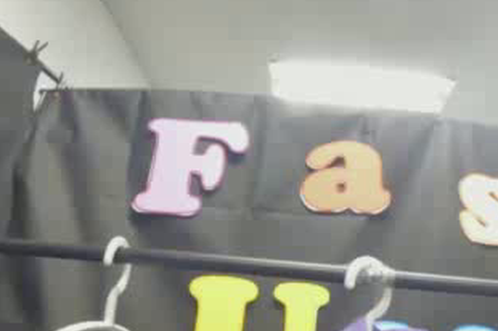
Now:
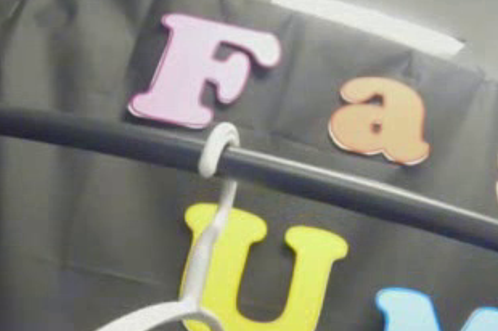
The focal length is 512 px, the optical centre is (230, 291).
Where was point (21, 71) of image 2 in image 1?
[43, 187]
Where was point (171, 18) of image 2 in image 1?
[154, 123]
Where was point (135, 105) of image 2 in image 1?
[138, 203]
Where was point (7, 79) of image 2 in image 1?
[33, 195]
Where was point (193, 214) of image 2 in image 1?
[196, 285]
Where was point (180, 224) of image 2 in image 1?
[187, 295]
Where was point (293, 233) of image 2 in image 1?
[281, 290]
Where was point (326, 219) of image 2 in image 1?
[308, 272]
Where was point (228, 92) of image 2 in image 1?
[210, 180]
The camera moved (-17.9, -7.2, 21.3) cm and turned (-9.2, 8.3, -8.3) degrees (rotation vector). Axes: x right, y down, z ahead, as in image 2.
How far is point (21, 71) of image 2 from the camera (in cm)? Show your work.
Same point in image 1: (43, 187)
Lens distortion: too large to triangulate
Estimated depth ≈ 98.6 cm
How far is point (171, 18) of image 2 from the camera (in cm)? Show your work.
Same point in image 1: (154, 123)
Lens distortion: too large to triangulate
Estimated depth ≈ 109.4 cm
